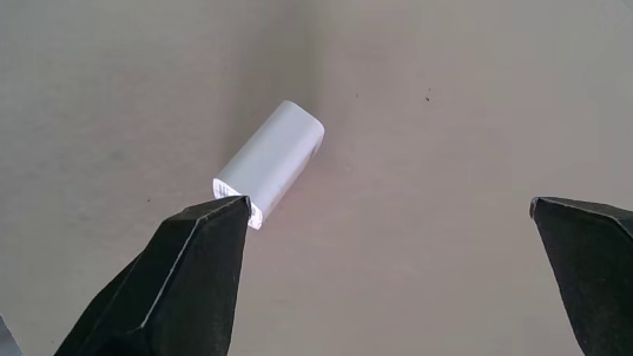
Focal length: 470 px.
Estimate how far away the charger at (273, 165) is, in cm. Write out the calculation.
True size ≈ 2.6 cm
Opposite edges: (245, 144), (294, 181)
Size in the image = √((294 - 245)² + (181 - 144)²) = 61 px
Depth = focal length × true size / size in the image = 470 × 2.6 / 61 = 20.0 cm
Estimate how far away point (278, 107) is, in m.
0.210
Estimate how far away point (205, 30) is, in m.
0.228
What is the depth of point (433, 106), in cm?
25.2
